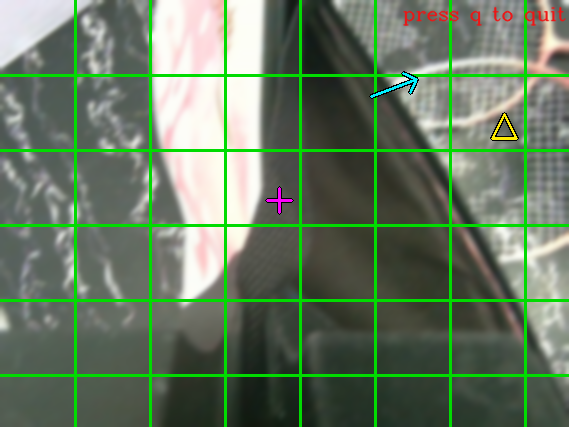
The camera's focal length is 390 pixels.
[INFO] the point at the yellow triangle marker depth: 39 centimeters
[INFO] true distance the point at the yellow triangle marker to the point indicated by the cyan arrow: 10 centimeters
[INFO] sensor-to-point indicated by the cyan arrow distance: 41 centimeters
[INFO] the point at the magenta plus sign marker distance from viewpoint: 11 centimeters
